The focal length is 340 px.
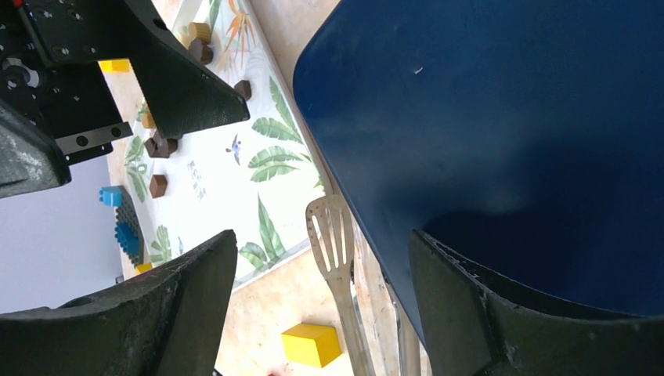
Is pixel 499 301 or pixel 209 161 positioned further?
pixel 209 161

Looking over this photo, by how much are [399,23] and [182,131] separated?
13.5 cm

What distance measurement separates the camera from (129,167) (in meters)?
0.61

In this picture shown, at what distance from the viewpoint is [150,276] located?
0.300 ft

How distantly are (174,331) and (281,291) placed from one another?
0.877ft

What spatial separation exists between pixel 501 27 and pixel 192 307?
0.444 feet

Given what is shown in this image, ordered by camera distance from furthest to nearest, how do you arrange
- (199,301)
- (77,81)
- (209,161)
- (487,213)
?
(209,161) → (77,81) → (487,213) → (199,301)

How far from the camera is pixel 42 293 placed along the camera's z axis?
73.1 cm

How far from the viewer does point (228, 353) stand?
1.490ft

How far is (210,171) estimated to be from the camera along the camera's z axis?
0.40 meters

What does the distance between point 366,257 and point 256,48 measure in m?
0.21

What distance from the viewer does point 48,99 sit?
17.8cm

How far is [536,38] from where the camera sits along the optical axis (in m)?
0.11

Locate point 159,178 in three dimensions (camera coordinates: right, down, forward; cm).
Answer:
(-25.3, -1.6, 49.3)

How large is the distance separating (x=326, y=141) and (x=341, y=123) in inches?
0.53

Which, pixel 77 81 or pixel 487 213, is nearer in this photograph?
pixel 487 213

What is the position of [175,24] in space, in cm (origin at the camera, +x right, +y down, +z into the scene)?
(-18.6, -19.6, 39.7)

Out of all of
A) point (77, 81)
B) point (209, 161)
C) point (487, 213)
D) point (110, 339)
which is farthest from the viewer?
point (209, 161)

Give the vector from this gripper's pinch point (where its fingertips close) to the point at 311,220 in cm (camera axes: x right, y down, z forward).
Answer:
(-1.1, 0.1, 9.2)

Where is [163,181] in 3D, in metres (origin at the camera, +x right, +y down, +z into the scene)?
(-0.248, -0.013, 0.495)

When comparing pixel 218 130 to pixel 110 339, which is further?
pixel 218 130

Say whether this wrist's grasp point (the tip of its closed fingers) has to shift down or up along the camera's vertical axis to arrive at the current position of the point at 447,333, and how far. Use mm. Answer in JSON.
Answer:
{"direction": "down", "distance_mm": 22}

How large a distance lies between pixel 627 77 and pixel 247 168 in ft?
0.99

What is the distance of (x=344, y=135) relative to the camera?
16.7cm

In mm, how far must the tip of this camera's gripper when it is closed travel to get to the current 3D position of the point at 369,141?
49

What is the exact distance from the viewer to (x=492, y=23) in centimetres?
11.7

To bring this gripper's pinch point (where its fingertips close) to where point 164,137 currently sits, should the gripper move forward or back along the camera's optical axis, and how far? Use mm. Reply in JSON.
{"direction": "forward", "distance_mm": 60}
